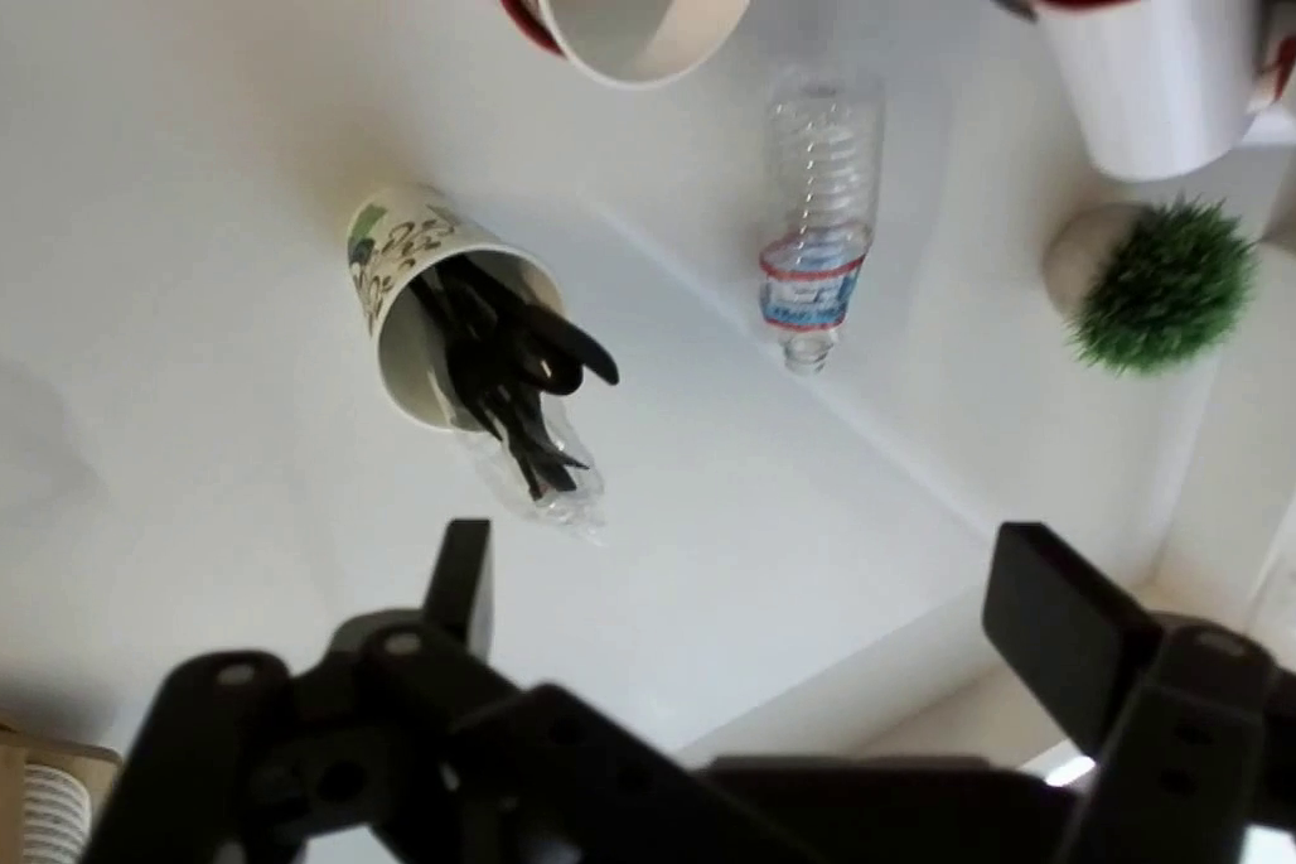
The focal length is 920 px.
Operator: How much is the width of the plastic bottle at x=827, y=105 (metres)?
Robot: approximately 0.059 metres
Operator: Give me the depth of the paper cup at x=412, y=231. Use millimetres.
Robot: approximately 408 millimetres
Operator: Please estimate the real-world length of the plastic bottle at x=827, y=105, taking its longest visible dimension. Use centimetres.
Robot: approximately 17.7 centimetres
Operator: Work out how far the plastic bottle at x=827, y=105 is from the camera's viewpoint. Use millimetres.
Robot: approximately 514 millimetres
